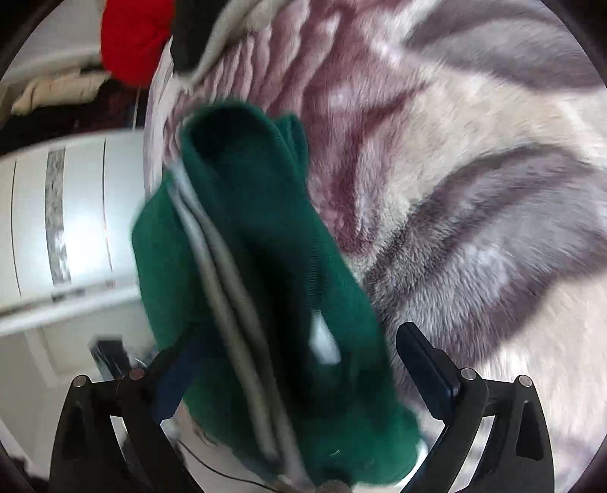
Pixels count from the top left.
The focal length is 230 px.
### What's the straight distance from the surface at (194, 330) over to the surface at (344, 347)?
Roughly 3 inches.

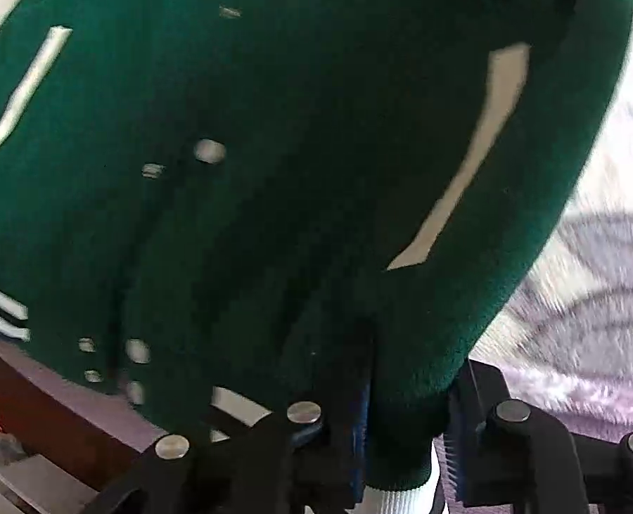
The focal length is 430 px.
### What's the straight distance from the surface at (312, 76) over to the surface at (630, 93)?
Roughly 9 inches.

